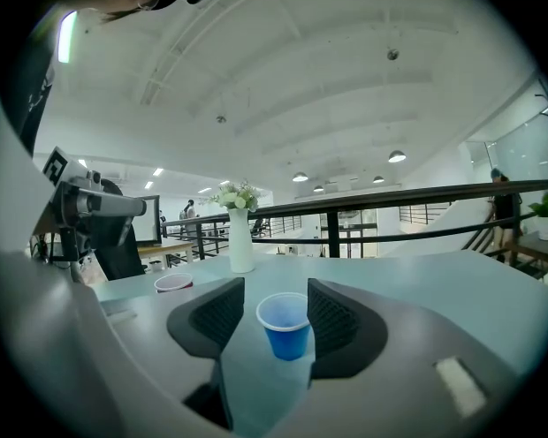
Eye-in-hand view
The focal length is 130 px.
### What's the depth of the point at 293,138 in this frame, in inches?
154.9

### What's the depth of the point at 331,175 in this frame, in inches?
231.7

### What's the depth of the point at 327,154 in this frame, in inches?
185.4

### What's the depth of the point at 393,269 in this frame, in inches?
12.8

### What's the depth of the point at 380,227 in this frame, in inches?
229.4

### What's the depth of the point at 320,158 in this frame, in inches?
197.9

